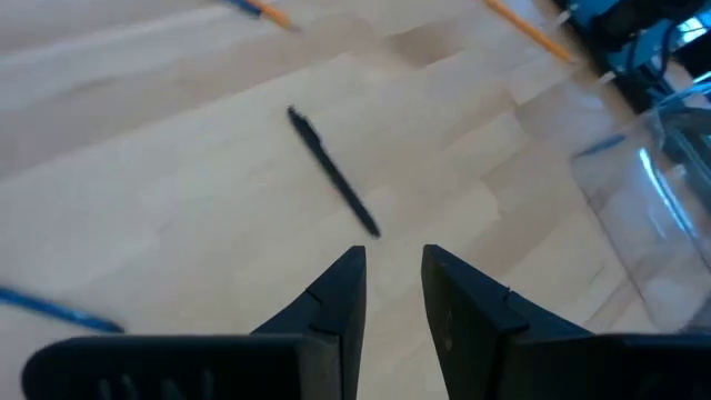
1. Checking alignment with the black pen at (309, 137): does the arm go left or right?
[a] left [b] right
[a] left
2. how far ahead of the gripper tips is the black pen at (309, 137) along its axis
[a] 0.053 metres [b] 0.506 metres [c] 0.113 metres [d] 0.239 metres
[d] 0.239 metres
